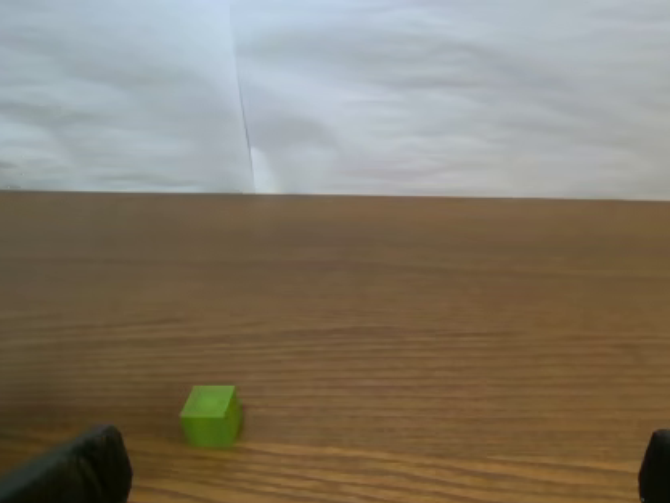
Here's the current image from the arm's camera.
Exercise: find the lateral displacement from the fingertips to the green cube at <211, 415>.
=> left: 10.2 cm
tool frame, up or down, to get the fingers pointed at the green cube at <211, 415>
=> down
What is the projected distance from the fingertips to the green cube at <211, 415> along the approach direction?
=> 16.0 cm
